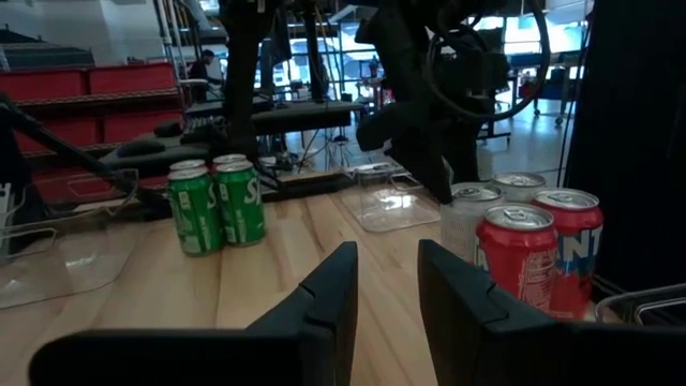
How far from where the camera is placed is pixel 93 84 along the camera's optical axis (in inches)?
97.51

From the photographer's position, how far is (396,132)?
1.001 ft

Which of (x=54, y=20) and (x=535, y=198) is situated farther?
(x=54, y=20)

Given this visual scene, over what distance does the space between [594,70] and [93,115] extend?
9.688 ft

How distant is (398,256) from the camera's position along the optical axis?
482 millimetres

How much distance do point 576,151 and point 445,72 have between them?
138.0cm

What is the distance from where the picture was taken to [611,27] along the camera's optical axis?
1138 millimetres

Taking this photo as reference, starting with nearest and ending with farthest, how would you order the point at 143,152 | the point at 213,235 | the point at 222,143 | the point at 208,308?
1. the point at 208,308
2. the point at 213,235
3. the point at 222,143
4. the point at 143,152

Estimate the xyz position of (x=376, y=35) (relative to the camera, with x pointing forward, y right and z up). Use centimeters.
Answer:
(36.3, 3.2, 16.6)

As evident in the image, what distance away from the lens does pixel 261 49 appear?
4.091 ft

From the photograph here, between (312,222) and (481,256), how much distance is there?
357mm

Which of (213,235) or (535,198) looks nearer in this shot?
(535,198)

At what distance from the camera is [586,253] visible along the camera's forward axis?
0.31m

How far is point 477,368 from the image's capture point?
63 mm

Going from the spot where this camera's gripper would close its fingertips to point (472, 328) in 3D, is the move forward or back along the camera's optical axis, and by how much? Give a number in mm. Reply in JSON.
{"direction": "back", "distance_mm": 45}

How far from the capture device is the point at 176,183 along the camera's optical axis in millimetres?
484

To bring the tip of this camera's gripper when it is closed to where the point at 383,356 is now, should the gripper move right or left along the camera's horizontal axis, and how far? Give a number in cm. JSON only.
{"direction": "right", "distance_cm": 2.3}

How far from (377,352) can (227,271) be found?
248mm

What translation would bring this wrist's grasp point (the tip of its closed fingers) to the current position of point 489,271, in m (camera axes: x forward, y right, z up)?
(0.193, 0.114, -0.049)

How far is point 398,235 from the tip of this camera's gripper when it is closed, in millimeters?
446

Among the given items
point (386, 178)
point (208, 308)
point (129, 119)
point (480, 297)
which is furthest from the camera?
point (129, 119)

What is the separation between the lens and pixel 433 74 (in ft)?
1.12

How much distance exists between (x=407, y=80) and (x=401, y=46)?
36 millimetres

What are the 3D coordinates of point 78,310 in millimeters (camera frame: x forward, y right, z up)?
(412, -320, -139)

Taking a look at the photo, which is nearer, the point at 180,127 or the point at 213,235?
the point at 213,235

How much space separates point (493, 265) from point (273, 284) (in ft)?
0.87

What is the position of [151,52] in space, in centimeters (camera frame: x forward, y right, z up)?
(403.6, -227.2, 166.8)
